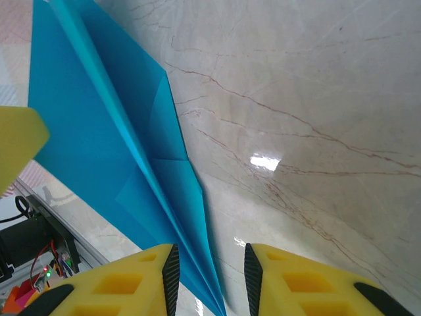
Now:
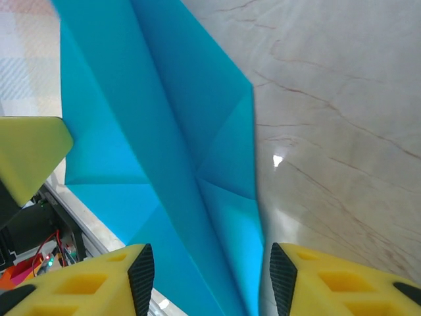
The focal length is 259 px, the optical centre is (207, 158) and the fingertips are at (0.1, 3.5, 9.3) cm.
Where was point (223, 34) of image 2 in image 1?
[141, 37]
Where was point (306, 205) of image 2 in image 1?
[215, 161]
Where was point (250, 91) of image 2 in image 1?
[166, 78]
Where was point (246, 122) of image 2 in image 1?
[168, 103]
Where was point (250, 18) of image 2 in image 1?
[154, 22]
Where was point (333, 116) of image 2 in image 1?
[215, 87]
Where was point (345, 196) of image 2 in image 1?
[235, 147]
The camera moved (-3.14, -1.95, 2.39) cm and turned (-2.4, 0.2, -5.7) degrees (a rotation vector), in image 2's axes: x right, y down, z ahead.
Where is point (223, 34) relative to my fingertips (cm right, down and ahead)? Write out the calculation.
Same point in image 1: (141, 37)
Lens distortion: small
With the camera's turn undone = (141, 37) rotated by (2.4, -0.2, 5.7) degrees = (152, 17)
Parallax in x = 152 − 223 = -71 px
Pixels from centre = 152 − 207 = -55 px
Depth = (focal length × move right − pixels from centre × move ahead) / parallax = (259 × (-3.14) − (-55) × 2.39) / (-71) = (-813.26 − (-131.45)) / (-71) = -681.81 / (-71) = 9.6 cm
Right of the camera = (x − centre x) × depth / focal length = (223 − 207) × 9.6 / 259 = 0.6 cm
Down from the camera = (y − centre y) × depth / focal length = (34 − 158) × 9.6 / 259 = -4.6 cm
Offset = (right, down, depth) − fingertips = (0.6, -4.6, 9.6) − (0.1, 3.5, 9.3) = (0.5, -8.1, 0.3) cm
Would closing now pinch that exact spot? no
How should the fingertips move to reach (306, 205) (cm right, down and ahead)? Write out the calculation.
Same point in image 1: (215, 161)
Lens distortion: small
With the camera's turn undone = (215, 161) rotated by (2.4, -0.2, 5.7) degrees = (214, 151)
Parallax in x = 214 − 306 = -92 px
Pixels from centre = 214 − 207 = 7 px
Depth = (focal length × move right − pixels from centre × move ahead) / parallax = (259 × (-3.14) − 7 × 2.39) / (-92) = (-813.26 − 16.73) / (-92) = -829.99 / (-92) = 9.0 cm
Right of the camera = (x − centre x) × depth / focal length = (306 − 207) × 9.0 / 259 = 3.4 cm
Down from the camera = (y − centre y) × depth / focal length = (205 − 158) × 9.0 / 259 = 1.6 cm
Offset = (right, down, depth) − fingertips = (3.4, 1.6, 9.0) − (0.1, 3.5, 9.3) = (3.3, -1.9, -0.3) cm
Would closing now pinch that exact spot? maybe
